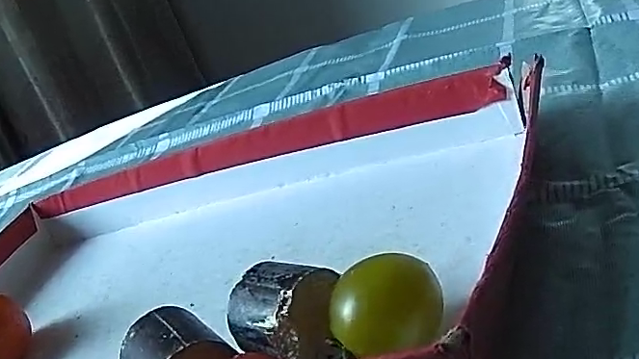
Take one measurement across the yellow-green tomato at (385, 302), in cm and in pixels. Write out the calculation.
Physical size ≈ 3.3 cm
Edges: (330, 313), (442, 292)
Size in pixels = √((442 - 330)² + (313 - 292)²) = 114 px
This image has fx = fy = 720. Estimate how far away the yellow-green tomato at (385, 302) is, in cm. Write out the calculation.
Depth = focal length · physical size / size in pixels = 720 · 3.3 / 114 = 20.8 cm
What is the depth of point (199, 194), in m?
0.387
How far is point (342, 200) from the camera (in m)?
0.332
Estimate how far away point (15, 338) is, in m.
0.311
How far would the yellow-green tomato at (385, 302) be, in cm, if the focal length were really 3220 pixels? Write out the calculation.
Depth = focal length · physical size / size in pixels = 3220 · 3.3 / 114 = 93.2 cm
